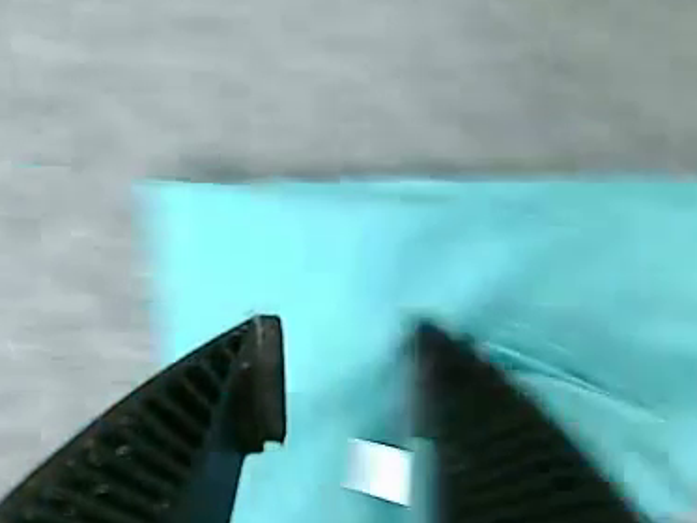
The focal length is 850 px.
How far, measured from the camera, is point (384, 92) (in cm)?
24.8

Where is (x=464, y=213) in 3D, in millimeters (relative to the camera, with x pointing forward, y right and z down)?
(245, 33, -14)

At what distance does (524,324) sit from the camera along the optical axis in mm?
251

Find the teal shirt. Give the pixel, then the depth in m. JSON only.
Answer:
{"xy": [565, 271], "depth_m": 0.250}

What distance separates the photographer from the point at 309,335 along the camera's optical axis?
0.25 m

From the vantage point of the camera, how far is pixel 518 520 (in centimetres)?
8.9

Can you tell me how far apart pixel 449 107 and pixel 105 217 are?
0.11 meters

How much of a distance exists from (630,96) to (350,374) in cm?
12.0

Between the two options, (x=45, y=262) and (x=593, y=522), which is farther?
(x=45, y=262)

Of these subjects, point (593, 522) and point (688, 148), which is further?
point (688, 148)

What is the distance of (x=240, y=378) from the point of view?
11.4cm

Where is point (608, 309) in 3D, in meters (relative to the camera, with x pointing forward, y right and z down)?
(0.253, 0.076, 0.014)

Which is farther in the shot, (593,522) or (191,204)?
(191,204)

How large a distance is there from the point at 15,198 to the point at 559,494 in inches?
7.46

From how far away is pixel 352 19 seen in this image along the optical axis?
0.24 meters

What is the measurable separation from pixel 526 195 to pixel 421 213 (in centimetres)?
3.0

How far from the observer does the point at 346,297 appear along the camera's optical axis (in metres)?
0.25

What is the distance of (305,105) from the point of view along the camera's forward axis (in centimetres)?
24.5
